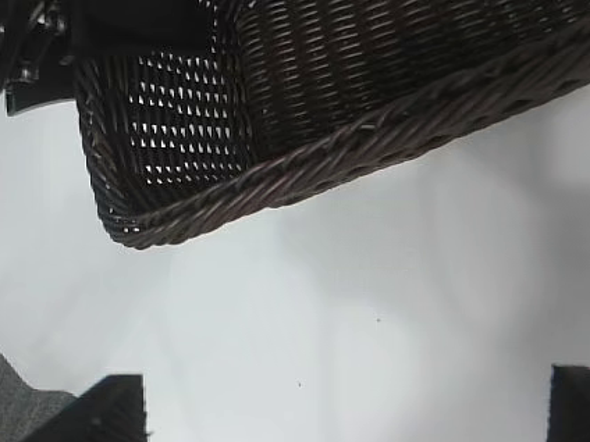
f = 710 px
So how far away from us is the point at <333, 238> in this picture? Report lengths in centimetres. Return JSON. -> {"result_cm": 36.0}
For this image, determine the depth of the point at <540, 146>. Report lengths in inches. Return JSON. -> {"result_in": 12.0}
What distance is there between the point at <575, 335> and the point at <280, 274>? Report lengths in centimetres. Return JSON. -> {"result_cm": 15.4}
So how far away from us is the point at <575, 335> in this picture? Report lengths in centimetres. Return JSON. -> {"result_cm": 28.2}
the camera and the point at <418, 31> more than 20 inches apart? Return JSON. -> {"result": false}
